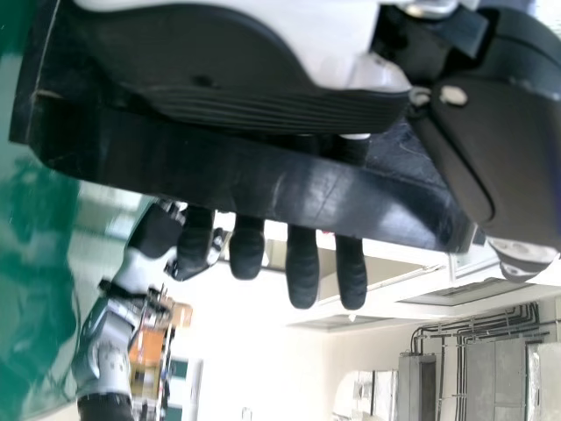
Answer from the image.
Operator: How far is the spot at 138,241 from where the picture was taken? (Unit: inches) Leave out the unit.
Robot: 15.5
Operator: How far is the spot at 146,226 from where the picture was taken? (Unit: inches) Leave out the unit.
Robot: 15.8
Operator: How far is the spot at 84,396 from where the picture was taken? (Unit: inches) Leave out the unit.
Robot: 10.4
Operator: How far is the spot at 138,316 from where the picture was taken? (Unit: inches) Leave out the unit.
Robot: 14.5
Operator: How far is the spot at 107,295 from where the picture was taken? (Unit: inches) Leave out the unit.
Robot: 14.2
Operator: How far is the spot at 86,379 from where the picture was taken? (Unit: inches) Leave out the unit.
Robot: 10.9
